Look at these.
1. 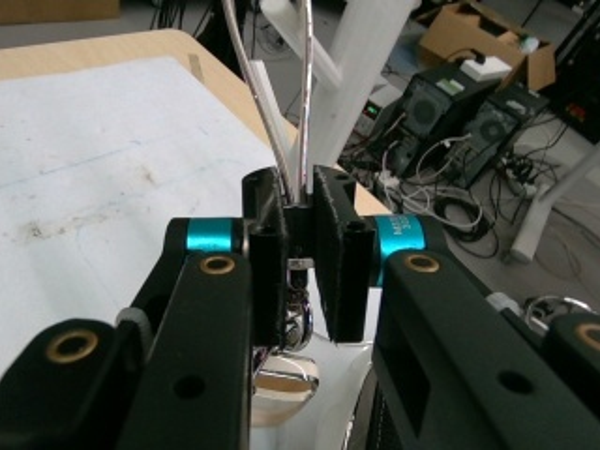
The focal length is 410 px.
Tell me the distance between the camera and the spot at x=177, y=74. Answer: ~453 mm
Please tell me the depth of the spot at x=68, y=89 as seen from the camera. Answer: ~381 mm
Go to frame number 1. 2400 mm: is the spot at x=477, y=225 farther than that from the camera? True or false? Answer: false
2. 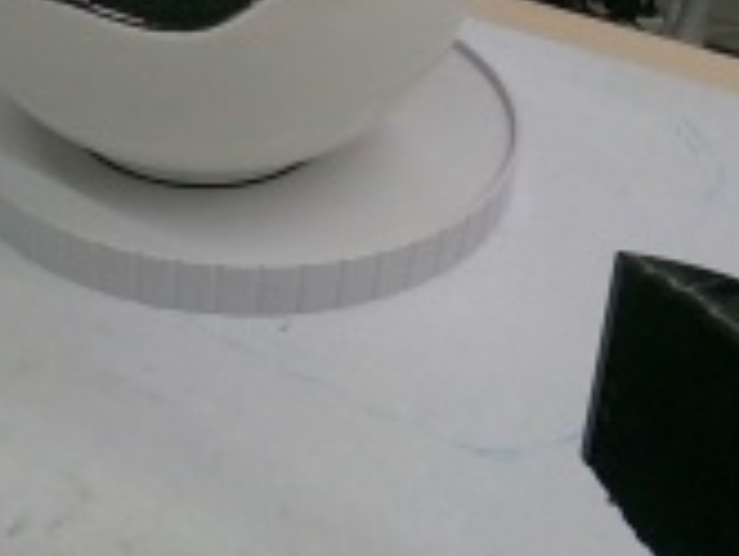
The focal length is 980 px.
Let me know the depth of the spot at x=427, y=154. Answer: ~284 mm
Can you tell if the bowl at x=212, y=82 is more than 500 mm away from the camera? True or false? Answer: false
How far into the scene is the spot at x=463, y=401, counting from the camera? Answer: ~228 mm
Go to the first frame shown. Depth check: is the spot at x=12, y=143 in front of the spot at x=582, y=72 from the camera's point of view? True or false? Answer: true
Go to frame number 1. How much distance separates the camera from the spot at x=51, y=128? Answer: ~340 mm
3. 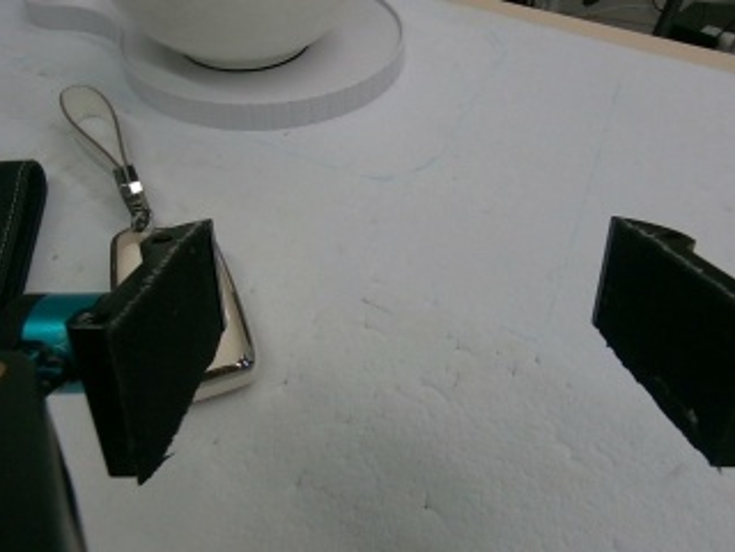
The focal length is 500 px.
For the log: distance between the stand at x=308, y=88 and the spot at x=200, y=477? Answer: ~191 mm
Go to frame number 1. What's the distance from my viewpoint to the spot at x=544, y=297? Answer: ~1187 mm
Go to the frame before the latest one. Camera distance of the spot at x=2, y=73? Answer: ~229 mm
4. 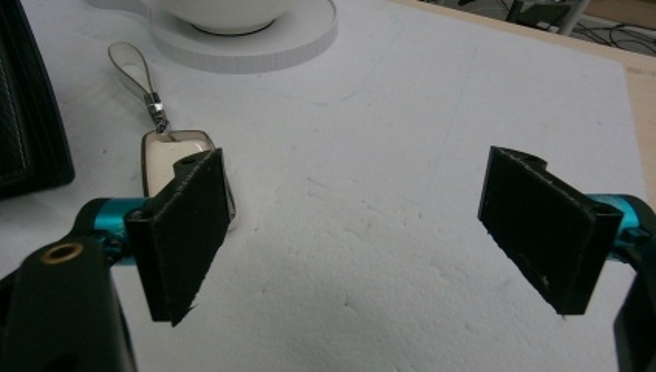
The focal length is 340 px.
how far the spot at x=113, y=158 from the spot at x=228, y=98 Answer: ~83 mm
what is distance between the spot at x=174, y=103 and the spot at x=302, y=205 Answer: ~127 mm
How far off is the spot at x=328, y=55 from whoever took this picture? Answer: ~283 mm
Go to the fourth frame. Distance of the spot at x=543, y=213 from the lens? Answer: ~81 mm
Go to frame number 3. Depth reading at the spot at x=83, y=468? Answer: ~145 mm
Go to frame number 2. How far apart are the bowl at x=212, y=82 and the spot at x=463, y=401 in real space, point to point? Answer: ~90 mm
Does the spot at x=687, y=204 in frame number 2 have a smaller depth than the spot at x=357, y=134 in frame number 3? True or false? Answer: false
